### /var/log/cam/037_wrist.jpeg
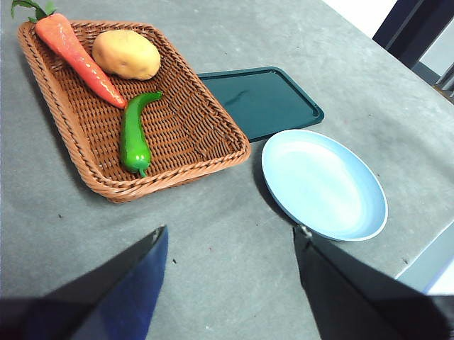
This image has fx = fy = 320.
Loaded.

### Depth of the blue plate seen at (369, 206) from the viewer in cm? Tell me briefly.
Around 49.0 cm.

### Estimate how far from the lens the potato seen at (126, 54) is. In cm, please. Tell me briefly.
I'd estimate 43.0 cm.

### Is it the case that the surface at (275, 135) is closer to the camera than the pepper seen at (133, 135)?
nope

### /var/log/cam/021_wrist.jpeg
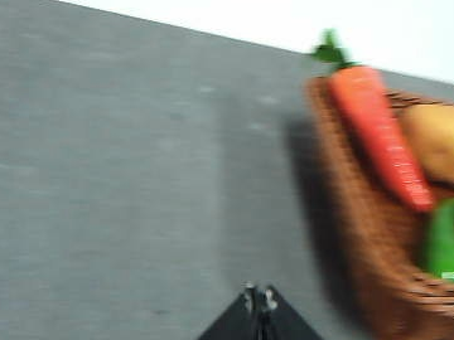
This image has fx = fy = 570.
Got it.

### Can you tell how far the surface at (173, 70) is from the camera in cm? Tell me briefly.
I'd say 60.3 cm.

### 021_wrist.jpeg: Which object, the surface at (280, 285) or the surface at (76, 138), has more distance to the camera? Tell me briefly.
The surface at (76, 138) is further.

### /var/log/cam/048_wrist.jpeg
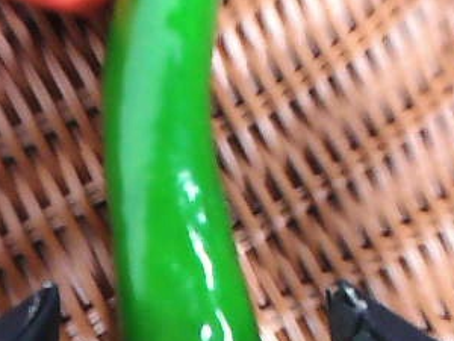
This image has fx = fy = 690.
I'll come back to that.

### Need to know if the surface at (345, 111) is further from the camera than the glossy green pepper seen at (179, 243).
yep

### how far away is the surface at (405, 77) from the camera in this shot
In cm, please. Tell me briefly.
The surface at (405, 77) sits about 16.2 cm away.

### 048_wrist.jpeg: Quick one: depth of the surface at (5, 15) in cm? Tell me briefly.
Somewhere near 15.3 cm.

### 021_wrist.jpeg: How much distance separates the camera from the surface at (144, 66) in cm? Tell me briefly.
Roughly 59.5 cm.

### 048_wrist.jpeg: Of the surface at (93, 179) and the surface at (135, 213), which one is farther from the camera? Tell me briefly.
The surface at (93, 179) is the more distant one.

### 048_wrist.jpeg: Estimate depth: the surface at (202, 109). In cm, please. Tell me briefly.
Maybe 13.7 cm.

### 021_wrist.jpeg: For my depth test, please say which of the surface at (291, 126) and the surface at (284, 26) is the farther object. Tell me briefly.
The surface at (284, 26) is more distant.

